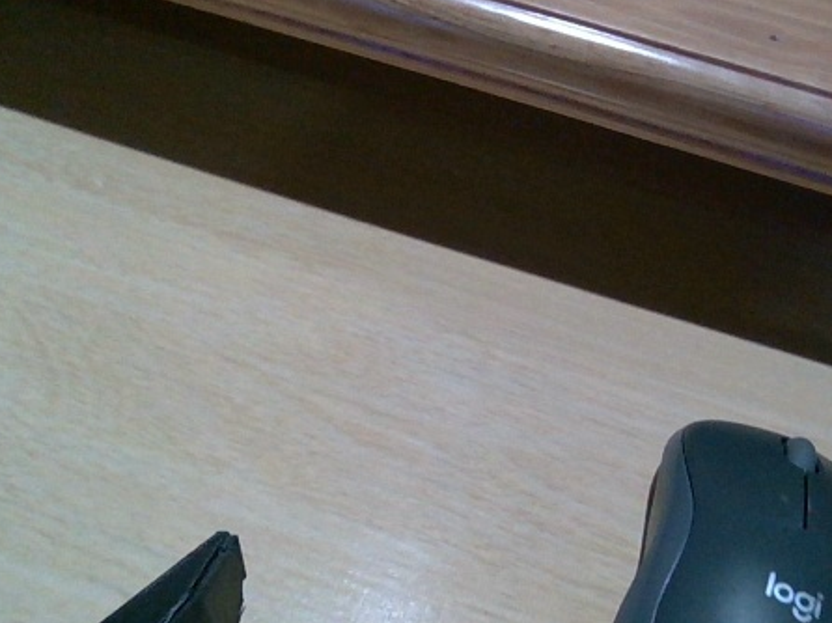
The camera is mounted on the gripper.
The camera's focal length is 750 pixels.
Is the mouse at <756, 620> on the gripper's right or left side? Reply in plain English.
The lateral correction needed for the mouse at <756, 620> is to the right.
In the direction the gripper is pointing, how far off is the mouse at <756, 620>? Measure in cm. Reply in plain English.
The forward distance from the fingertips along the tool axis to the mouse at <756, 620> is 2.7 cm.
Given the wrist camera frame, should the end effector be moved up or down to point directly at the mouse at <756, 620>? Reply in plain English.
To face the mouse at <756, 620> head-on, the arm should shift in its camera frame down.
